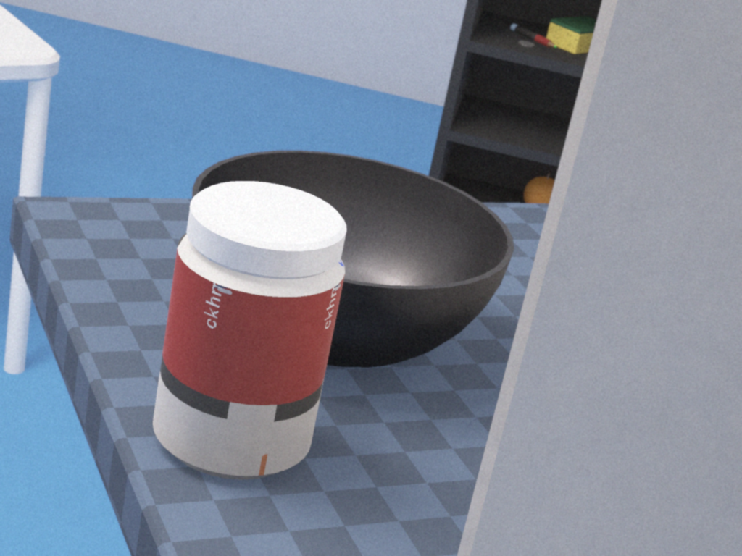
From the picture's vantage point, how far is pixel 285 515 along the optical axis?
1.812ft

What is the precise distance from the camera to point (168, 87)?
3.146m

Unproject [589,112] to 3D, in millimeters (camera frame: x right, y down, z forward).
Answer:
(45, -34, 290)

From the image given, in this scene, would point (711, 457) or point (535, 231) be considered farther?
point (535, 231)

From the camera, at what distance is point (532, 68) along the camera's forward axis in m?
2.405

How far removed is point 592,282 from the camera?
304mm

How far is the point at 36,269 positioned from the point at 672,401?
0.475m

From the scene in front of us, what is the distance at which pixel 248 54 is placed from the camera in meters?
3.433

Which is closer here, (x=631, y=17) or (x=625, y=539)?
(x=631, y=17)

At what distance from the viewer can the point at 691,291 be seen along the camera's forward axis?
0.979 ft

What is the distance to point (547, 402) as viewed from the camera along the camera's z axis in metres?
0.317

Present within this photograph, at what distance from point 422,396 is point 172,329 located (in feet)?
0.494

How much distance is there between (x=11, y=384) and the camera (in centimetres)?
192.4

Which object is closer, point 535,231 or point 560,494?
point 560,494

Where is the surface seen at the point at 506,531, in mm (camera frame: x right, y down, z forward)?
(32, 60, 333)

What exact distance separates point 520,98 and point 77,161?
0.855m

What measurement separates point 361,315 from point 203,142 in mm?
2320
